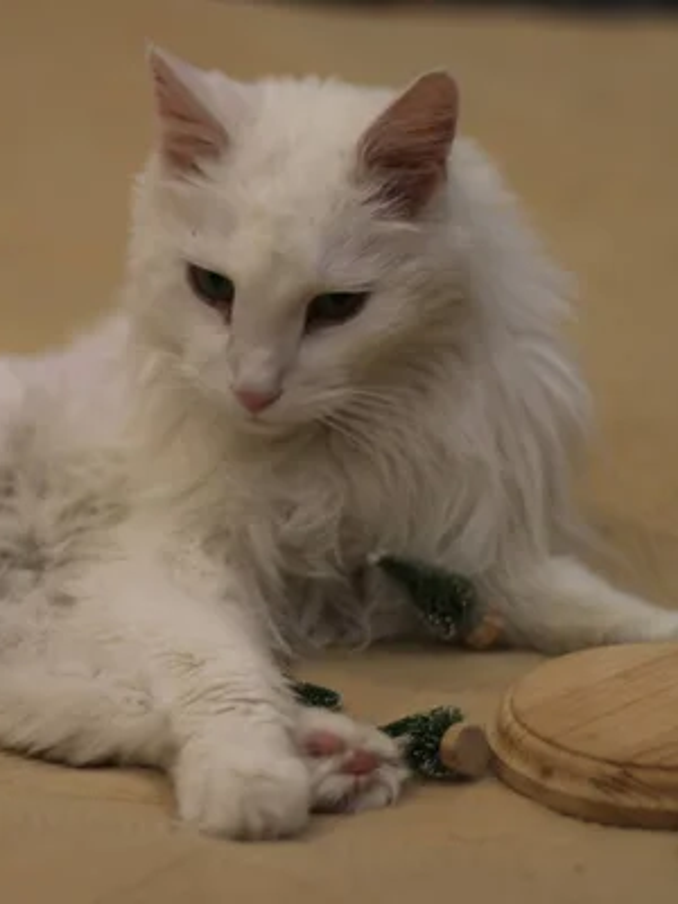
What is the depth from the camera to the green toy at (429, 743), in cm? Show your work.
Edge pixels: (382, 731), (484, 731)
Real span parallel to the image plane ≈ 3.2 cm
Span in pixels = 484 − 382 = 102 px
Focal length ≈ 3200 px
Depth = focal length × real span / span in pixels = 3200 × 3.2 / 102 = 100.4 cm
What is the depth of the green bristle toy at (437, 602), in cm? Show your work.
Edge pixels: (372, 558), (500, 643)
Real span parallel to the image plane ≈ 5.3 cm
Span in pixels = √((500 − 372)² + (643 − 558)²) = 154 px
Depth = focal length × real span / span in pixels = 3200 × 5.3 / 154 = 110.1 cm
